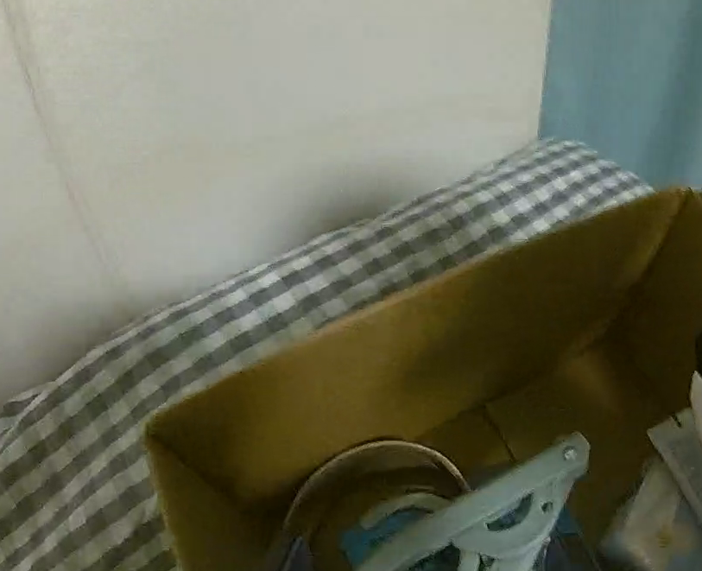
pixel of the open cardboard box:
[410, 345]
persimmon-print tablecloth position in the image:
no persimmon-print tablecloth visible
